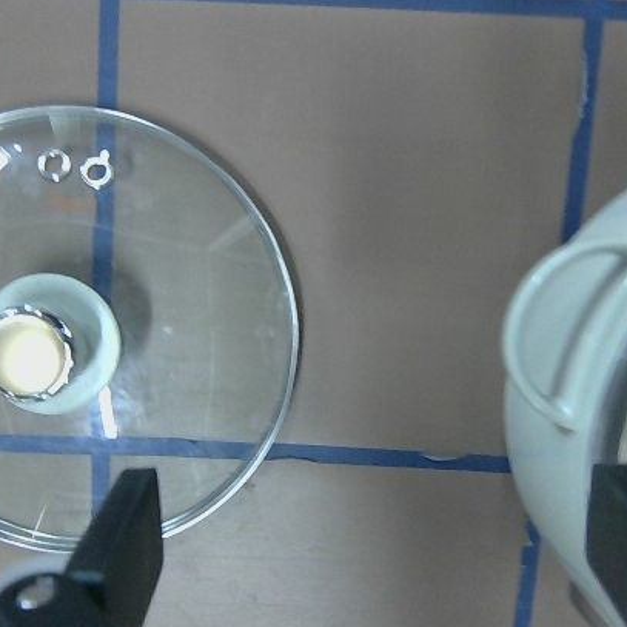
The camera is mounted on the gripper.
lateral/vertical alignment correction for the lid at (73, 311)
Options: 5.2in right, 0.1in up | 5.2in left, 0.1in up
5.2in left, 0.1in up
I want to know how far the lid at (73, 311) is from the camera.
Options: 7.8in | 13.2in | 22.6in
13.2in
